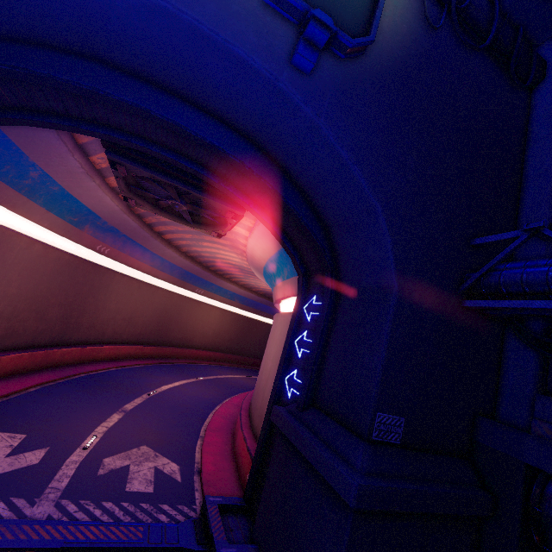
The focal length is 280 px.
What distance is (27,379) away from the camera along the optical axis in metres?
15.7

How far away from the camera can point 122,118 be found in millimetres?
8609

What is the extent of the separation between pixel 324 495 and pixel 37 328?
19.6 metres

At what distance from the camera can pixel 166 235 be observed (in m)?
23.2

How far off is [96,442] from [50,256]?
11.3 m

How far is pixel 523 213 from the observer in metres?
9.34

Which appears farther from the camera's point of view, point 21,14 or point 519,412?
point 519,412

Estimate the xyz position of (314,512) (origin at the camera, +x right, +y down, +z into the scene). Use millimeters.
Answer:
(915, 5643, 6578)

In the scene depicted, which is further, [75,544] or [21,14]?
[75,544]

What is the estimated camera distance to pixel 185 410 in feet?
60.1

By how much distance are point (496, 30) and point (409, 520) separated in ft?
48.4

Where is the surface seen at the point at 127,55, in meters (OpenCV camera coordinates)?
(-3.74, -5.54, 6.94)

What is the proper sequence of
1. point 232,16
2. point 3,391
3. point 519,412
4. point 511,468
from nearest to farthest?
point 232,16, point 511,468, point 519,412, point 3,391

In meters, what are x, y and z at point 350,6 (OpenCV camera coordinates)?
(1.75, -6.33, 6.48)

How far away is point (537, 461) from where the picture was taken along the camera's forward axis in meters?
6.46

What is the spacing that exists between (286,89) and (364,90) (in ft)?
7.55

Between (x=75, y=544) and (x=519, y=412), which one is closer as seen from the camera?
(x=75, y=544)

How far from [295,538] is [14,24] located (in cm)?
1379

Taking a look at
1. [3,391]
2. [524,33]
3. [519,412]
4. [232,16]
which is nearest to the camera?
[232,16]

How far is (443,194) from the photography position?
26.7 feet

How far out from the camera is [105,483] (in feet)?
31.3

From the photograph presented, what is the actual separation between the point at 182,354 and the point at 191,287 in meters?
8.59

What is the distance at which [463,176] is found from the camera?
856 centimetres
